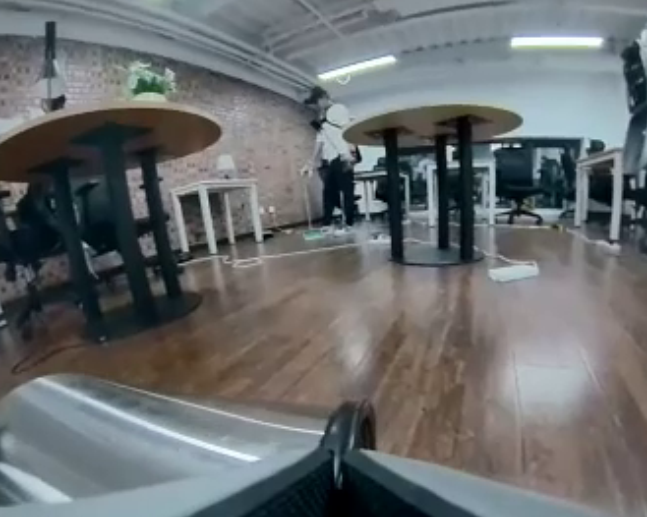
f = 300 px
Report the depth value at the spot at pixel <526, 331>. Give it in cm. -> 66cm
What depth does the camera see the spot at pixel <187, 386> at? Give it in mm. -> 605mm
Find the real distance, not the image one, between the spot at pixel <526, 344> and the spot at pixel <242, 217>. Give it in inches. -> 156in
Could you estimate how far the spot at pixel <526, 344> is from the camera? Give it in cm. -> 60cm
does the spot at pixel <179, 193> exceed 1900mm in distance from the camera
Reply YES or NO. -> YES
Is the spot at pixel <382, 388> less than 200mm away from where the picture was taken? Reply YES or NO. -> NO
